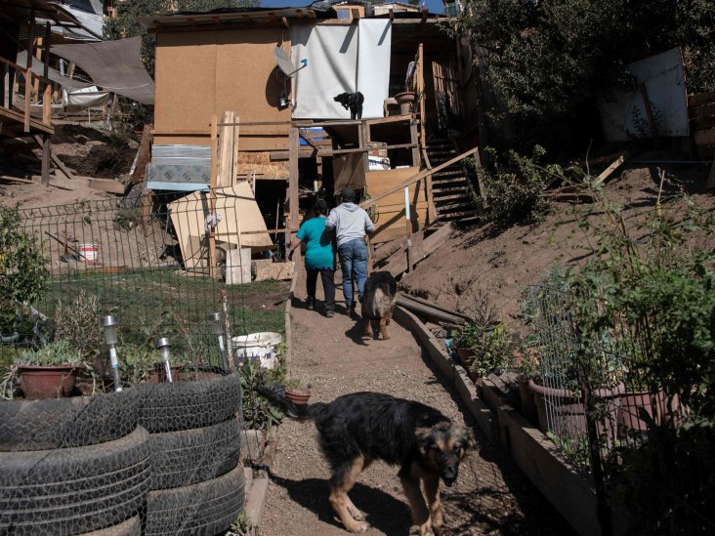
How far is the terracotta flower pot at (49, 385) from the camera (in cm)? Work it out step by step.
Edges: (20, 382), (75, 382)
Real size ≈ 33.0 cm
Apparent size = 75 - 20 = 55 px
Focal length ≈ 650 px
Depth = focal length * real size / apparent size = 650 * 33.0 / 55 = 390.0 cm
